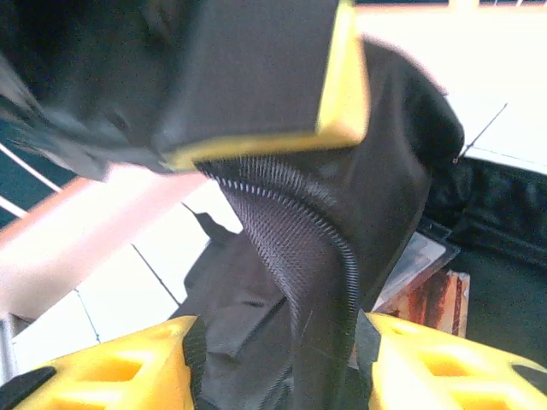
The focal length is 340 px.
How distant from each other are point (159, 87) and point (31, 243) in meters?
0.52

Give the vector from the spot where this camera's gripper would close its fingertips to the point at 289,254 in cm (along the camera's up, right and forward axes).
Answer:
(2.1, 0.3, 1.0)

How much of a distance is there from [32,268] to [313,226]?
1.768ft

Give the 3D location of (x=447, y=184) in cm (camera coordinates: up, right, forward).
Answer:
(2.1, 15.7, 30.2)

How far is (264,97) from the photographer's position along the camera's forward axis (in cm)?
7.3

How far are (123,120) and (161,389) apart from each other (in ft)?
0.18

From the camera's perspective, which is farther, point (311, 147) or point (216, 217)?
point (216, 217)

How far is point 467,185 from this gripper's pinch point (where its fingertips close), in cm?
26.9

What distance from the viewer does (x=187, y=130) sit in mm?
67

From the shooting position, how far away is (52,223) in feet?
1.59

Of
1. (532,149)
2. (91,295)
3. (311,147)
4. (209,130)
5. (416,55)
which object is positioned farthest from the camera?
(416,55)

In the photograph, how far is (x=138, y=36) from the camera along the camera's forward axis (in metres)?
0.07

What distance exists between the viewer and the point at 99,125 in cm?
6.9

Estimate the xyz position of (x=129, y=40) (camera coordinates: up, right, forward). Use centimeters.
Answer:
(3.5, -3.0, 7.0)

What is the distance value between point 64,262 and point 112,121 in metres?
0.53

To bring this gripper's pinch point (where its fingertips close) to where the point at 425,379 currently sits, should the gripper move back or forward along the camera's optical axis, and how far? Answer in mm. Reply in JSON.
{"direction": "back", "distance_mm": 35}

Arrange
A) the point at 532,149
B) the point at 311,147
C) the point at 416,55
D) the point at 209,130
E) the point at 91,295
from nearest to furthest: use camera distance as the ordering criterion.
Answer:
the point at 209,130
the point at 311,147
the point at 532,149
the point at 91,295
the point at 416,55

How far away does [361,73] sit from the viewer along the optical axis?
9.7cm

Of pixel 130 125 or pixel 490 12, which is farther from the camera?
pixel 490 12

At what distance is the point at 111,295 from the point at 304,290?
0.43 m

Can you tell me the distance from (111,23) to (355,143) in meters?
0.07

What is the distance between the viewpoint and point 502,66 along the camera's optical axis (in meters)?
0.48

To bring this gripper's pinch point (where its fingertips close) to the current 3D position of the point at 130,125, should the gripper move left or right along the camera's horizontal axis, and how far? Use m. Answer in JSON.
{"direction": "left", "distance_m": 0.032}

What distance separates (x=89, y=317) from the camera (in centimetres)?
44.5

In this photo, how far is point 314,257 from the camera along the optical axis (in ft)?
0.35

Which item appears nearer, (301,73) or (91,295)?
(301,73)

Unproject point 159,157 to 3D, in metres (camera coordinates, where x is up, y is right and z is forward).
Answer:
(0.011, -0.025, 0.073)
